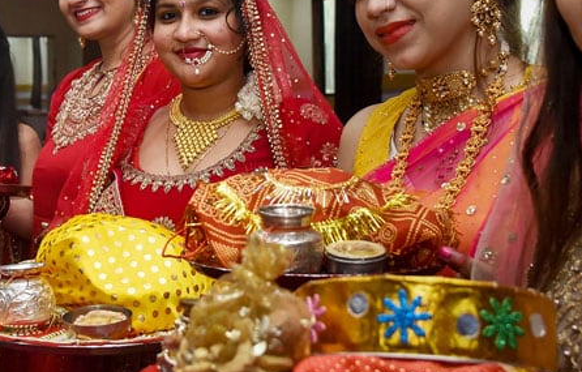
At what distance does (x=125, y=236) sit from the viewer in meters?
2.02

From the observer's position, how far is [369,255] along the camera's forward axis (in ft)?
4.89

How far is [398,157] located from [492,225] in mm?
540

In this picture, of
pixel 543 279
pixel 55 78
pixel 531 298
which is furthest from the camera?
pixel 55 78

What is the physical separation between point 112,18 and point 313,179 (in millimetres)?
1768

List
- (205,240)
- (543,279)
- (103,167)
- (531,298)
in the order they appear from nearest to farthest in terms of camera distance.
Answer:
(531,298) < (543,279) < (205,240) < (103,167)

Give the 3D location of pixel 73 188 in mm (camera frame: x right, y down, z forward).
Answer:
(-582, 7, 2670)

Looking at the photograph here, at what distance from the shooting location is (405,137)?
2166 millimetres

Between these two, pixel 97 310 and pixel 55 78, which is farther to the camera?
pixel 55 78

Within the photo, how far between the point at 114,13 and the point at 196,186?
113 cm

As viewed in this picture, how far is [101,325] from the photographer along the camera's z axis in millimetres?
1884

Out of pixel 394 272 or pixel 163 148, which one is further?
pixel 163 148

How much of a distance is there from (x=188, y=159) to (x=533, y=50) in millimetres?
882

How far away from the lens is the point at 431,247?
5.46 feet

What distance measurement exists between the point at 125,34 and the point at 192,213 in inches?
64.8

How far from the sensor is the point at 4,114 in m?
3.46

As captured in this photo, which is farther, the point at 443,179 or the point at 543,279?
the point at 443,179

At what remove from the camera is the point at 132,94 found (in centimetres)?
267

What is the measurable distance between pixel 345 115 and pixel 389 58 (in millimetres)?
5542

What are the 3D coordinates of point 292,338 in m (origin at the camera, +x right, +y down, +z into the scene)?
(0.00, 0.17, 1.11)

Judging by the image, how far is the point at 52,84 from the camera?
39.8 feet

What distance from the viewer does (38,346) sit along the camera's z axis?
73.5 inches

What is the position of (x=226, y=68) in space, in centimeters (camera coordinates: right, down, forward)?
(-16, -29, 249)
